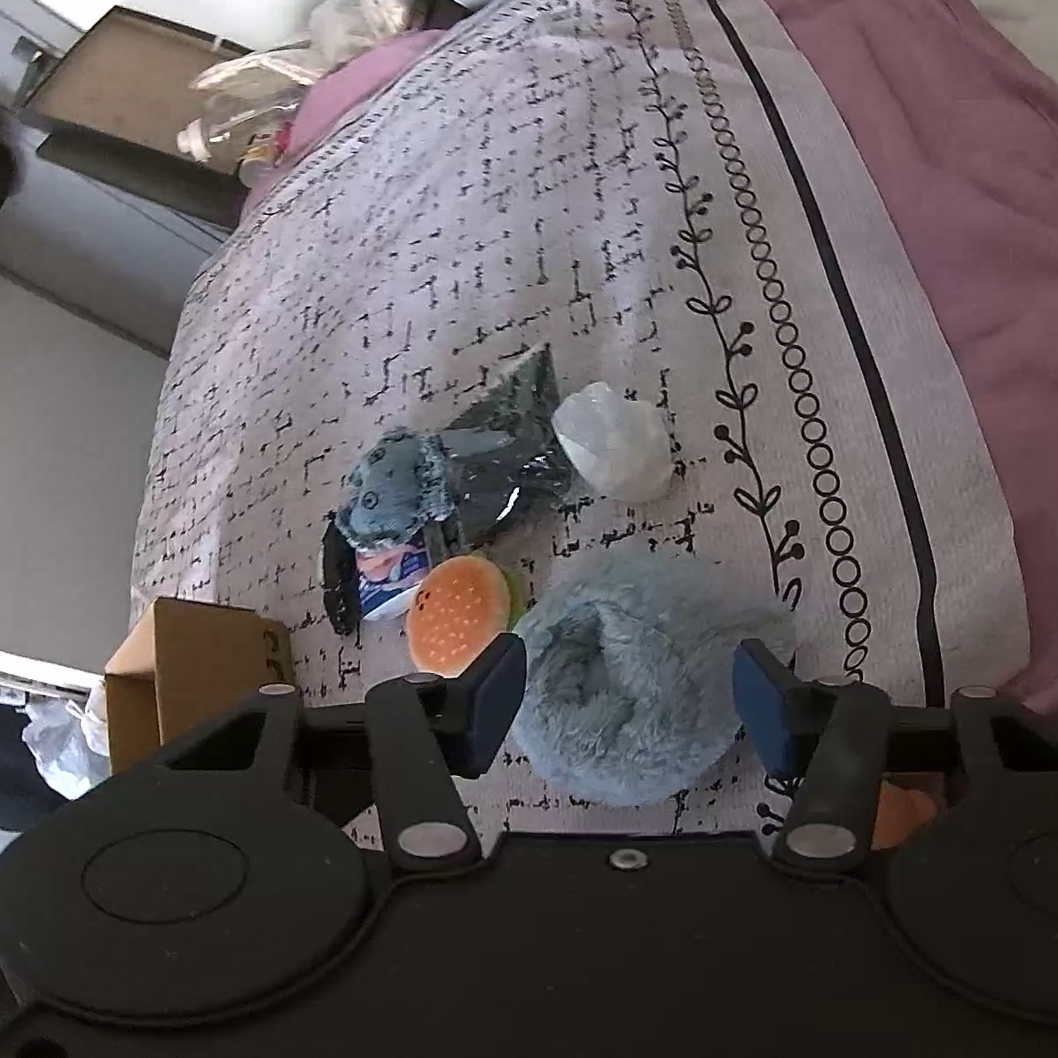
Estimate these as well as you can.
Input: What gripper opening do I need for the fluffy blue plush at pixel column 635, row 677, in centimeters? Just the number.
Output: 7.7
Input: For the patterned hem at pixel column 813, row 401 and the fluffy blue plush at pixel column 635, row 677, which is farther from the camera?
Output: patterned hem
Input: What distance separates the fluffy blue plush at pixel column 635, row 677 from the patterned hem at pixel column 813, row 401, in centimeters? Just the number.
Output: 13.0
